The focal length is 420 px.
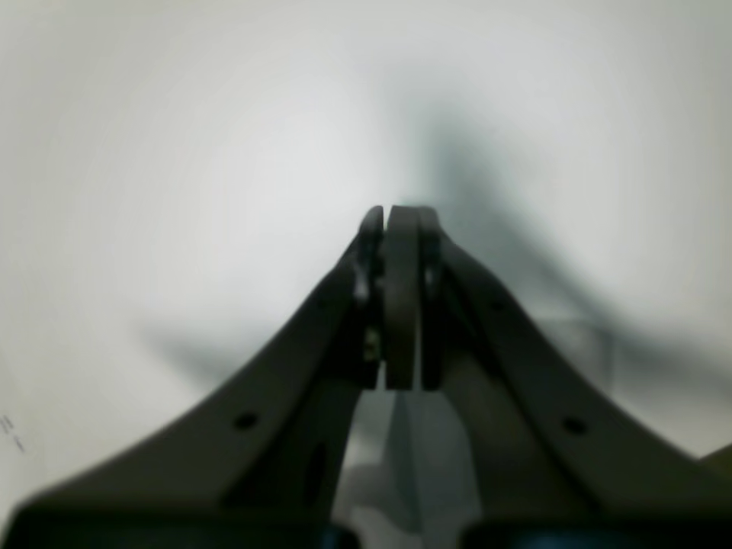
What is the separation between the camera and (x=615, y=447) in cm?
5.0

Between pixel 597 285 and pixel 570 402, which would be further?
pixel 597 285

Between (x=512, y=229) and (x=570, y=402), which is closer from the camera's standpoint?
(x=570, y=402)

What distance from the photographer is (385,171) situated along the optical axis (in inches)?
5.87

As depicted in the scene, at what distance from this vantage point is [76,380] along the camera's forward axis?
165 millimetres

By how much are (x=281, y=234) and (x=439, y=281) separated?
0.080 meters

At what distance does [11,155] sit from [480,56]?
0.564ft

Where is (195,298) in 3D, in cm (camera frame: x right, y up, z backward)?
(-6.1, -0.9, -15.8)

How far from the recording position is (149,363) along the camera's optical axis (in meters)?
0.162

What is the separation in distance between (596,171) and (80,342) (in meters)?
0.197

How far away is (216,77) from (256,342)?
0.313 feet

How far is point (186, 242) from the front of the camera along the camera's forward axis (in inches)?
6.20

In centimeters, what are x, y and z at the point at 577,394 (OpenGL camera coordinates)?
(3.1, -1.8, -5.9)

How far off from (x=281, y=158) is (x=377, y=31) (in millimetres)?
56

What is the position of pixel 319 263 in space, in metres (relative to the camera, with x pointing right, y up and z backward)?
(-0.016, 0.004, -0.153)

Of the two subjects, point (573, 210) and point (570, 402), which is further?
point (573, 210)

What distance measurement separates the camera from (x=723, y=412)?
0.141m

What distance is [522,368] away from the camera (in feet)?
0.211

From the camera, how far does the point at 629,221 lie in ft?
0.461

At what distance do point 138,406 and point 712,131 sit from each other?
0.230 metres

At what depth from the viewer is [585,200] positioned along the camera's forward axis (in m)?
0.142
